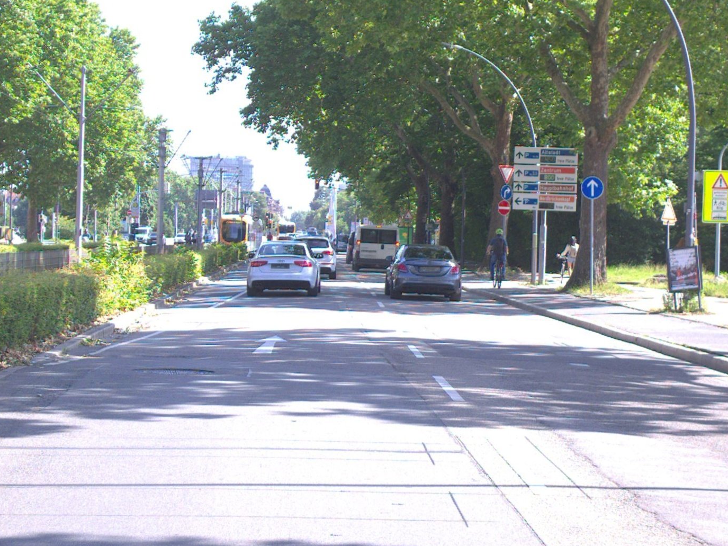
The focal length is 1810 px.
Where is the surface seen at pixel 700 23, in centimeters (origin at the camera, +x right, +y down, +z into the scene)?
(857, -634, 4652)

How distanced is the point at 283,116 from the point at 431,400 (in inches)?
2514

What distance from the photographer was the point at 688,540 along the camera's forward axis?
921 cm

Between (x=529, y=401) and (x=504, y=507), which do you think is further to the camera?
(x=529, y=401)

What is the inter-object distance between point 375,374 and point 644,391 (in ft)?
9.11

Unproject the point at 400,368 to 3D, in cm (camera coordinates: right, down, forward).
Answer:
(39, 102, 1940)

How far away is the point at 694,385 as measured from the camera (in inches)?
783

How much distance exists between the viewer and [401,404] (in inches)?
619

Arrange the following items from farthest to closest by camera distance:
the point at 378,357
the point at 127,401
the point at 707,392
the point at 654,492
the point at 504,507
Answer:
1. the point at 378,357
2. the point at 707,392
3. the point at 127,401
4. the point at 654,492
5. the point at 504,507

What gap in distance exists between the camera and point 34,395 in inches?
608

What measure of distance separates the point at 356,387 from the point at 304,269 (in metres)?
28.0

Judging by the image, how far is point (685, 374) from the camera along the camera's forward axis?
71.7ft

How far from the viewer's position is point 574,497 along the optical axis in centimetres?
1058

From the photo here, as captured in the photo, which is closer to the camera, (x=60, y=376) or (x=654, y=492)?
(x=654, y=492)

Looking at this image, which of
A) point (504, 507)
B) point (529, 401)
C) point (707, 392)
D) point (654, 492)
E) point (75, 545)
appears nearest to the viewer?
point (75, 545)

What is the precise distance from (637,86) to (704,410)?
4336cm

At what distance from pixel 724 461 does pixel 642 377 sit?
778cm

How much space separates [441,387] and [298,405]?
2.59 metres

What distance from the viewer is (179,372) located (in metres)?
18.2

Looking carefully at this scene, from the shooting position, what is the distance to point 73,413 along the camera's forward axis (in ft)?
46.4

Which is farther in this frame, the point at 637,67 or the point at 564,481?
the point at 637,67

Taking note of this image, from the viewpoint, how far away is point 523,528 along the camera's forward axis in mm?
9377

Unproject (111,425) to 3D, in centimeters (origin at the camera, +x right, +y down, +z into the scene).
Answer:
(-188, 113, 1350)
